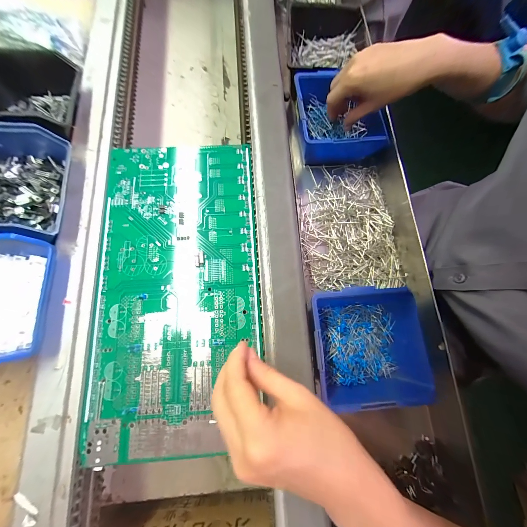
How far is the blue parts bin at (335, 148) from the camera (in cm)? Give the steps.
Endpoints: (334, 69), (334, 164)
True span ≈ 14.4 cm
Span in pixels = 164 - 69 = 95 px
Focal length ≈ 230 px
Depth = focal length × true span / span in pixels = 230 × 14.4 / 95 = 34.9 cm
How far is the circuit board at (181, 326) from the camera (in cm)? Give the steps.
Endpoints: (200, 146), (167, 460)
True span ≈ 37.3 cm
Span in pixels = √((200 - 167)² + (460 - 146)²) = 316 px
Depth = focal length × true span / span in pixels = 230 × 37.3 / 316 = 27.1 cm
